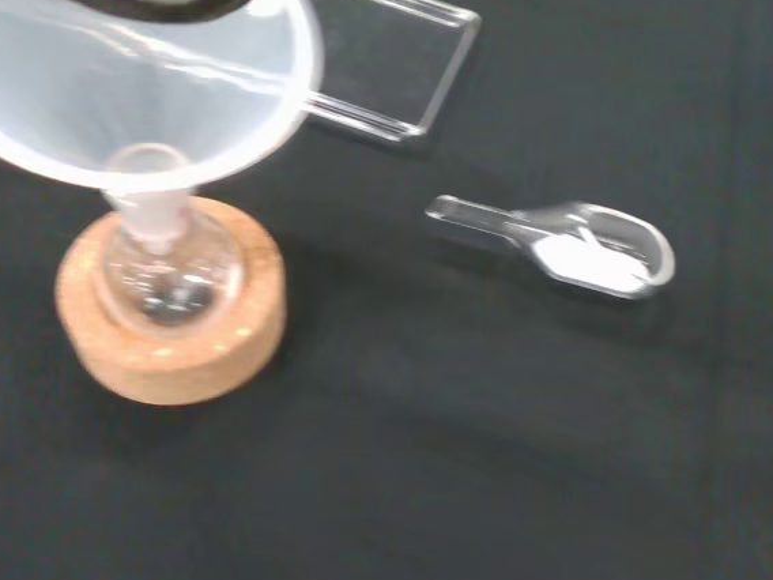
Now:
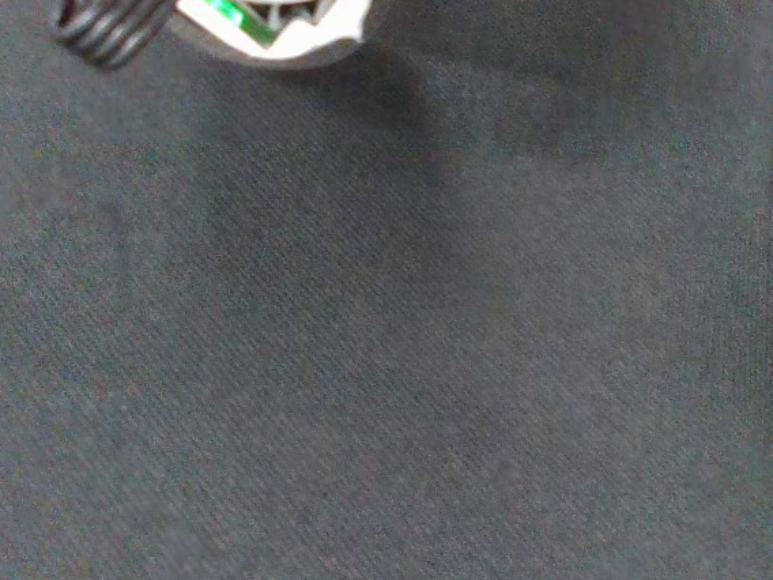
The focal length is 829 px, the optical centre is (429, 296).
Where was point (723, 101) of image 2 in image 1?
[683, 349]
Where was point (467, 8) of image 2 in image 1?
[587, 312]
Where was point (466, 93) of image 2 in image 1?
[589, 345]
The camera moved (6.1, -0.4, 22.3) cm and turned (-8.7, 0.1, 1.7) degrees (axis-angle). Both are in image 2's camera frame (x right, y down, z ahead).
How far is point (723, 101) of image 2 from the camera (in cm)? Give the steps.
Match in image 1: (683, 349)
Lens distortion: small
Without the rotation = (683, 349) rotated by (8.7, -0.1, -1.7) degrees = (682, 215)
Parallax in y = 215 - 101 = 114 px
Pixels from centre = 215 - 296 = -81 px
Depth = (focal length * move down - pixels from centre * move ahead) / parallax = (829 * (-0.4) - (-81) * 22.3) / 114 = (-331.6 - (-1806.3)) / 114 = 1474.7 / 114 = 12.9 cm
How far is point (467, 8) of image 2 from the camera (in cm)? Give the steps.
Match in image 1: (587, 312)
Lens distortion: small
Without the rotation = (587, 312) rotated by (8.7, -0.1, -1.7) degrees = (585, 181)
Parallax in y = 181 - 8 = 173 px
Pixels from centre = 181 - 296 = -115 px
Depth = (focal length * move down - pixels from centre * move ahead) / parallax = (829 * (-0.4) - (-115) * 22.3) / 173 = (-331.6 - (-2564.5)) / 173 = 2232.9 / 173 = 12.9 cm
